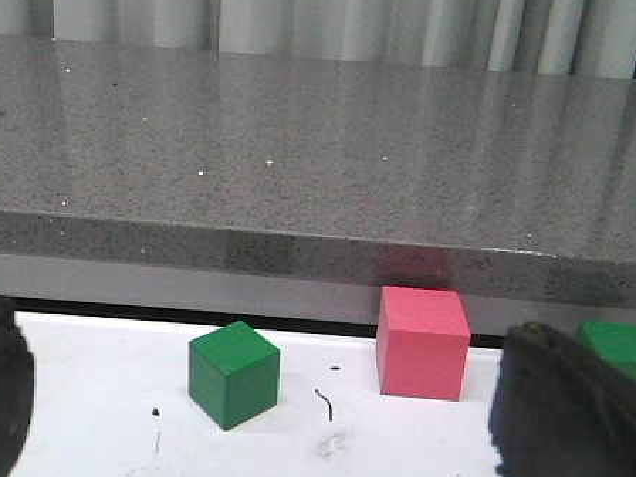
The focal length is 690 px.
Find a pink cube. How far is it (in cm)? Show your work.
Location: (423, 330)
Endpoints: (418, 397), (427, 289)
Size in pixels = sqrt((427 - 418)^2 + (397 - 289)^2) = 108 px
Real size: about 8.2 cm
Depth = focal length * real size / size in pixels = 690 * 8.2 / 108 = 52.4 cm
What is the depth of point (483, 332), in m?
0.589
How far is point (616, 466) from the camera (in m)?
0.077
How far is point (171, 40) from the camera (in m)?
1.149
